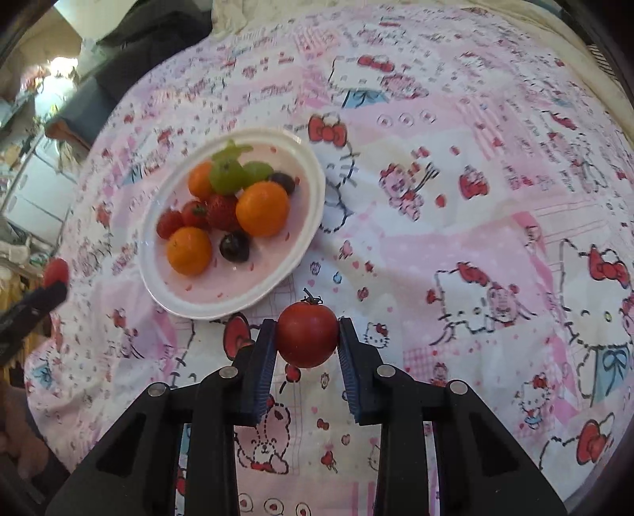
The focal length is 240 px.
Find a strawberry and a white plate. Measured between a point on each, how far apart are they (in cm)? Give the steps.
Strawberry: pixel (221, 206), depth ≈ 19.7 cm
White plate: pixel (228, 287), depth ≈ 19.7 cm
Difference across the image ≈ 6.9 cm
Depth difference = 19.7 − 19.7 = 0.0 cm
Straight-line distance = √(difference across the image² + depth difference²) = √(6.9² + 0.0²) = 6.9 cm
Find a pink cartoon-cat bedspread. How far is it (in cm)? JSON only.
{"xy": [474, 241], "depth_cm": 14.8}
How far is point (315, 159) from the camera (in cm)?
19.3
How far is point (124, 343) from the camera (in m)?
0.191
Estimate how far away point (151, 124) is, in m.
0.324
